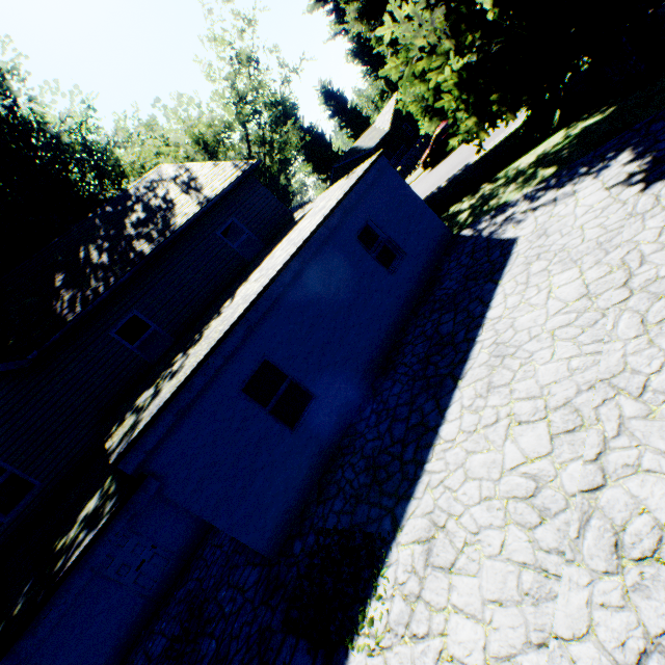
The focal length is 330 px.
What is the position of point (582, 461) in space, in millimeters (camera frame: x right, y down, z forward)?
(2497, 1293, 3322)

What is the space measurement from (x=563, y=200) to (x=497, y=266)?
184cm

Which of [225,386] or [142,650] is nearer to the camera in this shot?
[225,386]

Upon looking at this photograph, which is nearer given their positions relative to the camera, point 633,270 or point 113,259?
point 633,270

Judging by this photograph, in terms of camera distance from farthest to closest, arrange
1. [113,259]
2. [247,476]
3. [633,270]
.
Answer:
[113,259]
[247,476]
[633,270]

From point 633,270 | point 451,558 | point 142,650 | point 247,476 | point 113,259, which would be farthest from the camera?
point 113,259

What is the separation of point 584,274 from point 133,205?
1625 centimetres

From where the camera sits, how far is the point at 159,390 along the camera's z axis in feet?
22.8

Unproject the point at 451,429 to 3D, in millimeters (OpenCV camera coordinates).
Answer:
(1796, 1467, 5020)

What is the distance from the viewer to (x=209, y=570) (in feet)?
27.0

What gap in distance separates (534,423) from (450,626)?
2.32m

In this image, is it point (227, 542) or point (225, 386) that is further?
point (227, 542)

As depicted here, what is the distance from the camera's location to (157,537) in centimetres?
964

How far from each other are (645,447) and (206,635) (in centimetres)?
795

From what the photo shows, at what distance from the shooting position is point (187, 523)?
1005 cm

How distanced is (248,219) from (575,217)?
35.1ft

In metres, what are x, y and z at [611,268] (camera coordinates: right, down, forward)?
(3.94, -0.90, 4.70)

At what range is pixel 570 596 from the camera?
8.90 feet

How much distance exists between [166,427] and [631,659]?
623 cm

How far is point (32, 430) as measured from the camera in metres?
8.90

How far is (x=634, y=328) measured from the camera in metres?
3.84

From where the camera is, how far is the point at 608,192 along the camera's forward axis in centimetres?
592

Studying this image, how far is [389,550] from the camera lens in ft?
14.5
